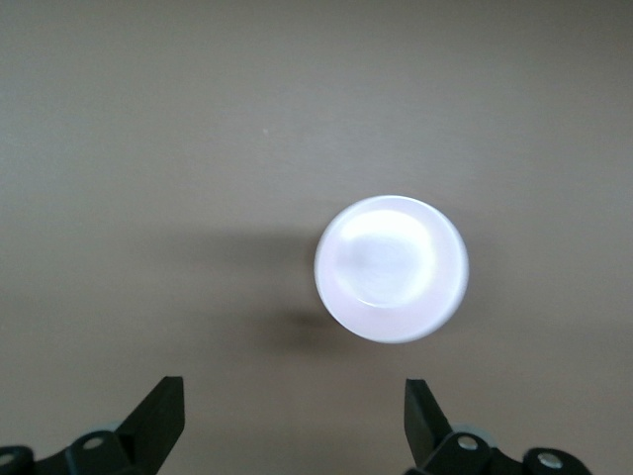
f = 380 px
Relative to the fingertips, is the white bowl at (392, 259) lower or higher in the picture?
higher
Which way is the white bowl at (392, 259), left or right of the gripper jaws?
right
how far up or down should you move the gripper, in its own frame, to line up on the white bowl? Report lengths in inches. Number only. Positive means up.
1.2
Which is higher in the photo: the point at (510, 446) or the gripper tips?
the gripper tips
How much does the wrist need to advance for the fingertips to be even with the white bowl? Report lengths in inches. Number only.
7.5
